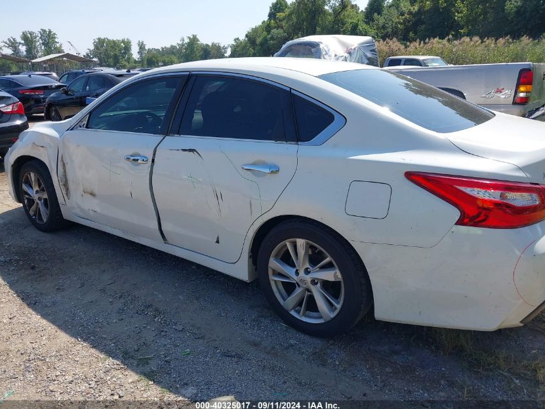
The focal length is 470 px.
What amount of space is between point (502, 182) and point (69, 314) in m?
2.95

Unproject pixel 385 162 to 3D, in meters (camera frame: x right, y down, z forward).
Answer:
(0.60, -0.22, 2.51)

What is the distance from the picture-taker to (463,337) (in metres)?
2.88

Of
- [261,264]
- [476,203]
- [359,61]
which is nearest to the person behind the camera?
[476,203]

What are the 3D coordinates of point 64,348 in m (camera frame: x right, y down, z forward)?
(-1.33, 0.92, 3.01)

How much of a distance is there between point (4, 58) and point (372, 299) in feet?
183

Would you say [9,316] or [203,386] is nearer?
[203,386]

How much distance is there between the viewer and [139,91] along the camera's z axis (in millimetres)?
3955

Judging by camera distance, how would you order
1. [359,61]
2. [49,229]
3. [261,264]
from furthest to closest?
[359,61] > [49,229] > [261,264]

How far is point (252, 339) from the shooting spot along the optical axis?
306 cm

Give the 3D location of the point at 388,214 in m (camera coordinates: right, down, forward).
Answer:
(0.61, 0.05, 2.48)

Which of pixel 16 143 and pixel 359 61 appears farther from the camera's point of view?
pixel 359 61

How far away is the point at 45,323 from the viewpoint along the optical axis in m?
3.30

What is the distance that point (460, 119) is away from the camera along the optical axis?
3037mm

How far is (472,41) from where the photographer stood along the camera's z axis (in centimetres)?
2096

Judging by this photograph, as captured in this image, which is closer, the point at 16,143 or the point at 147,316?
the point at 147,316

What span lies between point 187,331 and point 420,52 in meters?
23.0

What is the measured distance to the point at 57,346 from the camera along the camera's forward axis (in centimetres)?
304

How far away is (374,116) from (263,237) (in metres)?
1.08

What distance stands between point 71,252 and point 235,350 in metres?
2.29

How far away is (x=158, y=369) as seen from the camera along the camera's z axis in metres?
2.79

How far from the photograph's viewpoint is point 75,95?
44.5 ft

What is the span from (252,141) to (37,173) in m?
2.79
